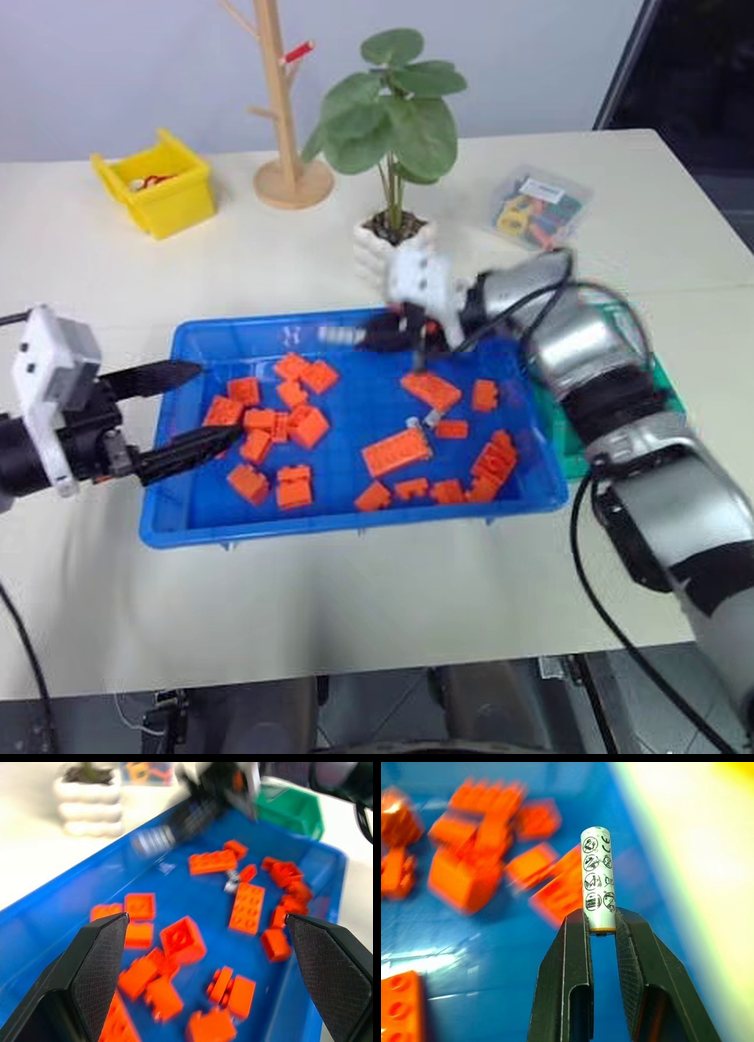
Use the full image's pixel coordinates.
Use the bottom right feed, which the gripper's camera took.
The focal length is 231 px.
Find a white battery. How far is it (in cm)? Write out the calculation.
Location: (597, 881)
Endpoints: (582, 881), (613, 879)
Apparent span = √((613 - 582)² + (881 - 879)²) = 31 px
Real span ≈ 1.4 cm
Depth = focal length · real span / apparent span = 231 · 1.4 / 31 = 10.4 cm
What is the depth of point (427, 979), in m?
0.13
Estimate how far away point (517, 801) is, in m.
0.20
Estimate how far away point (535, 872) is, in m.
0.17
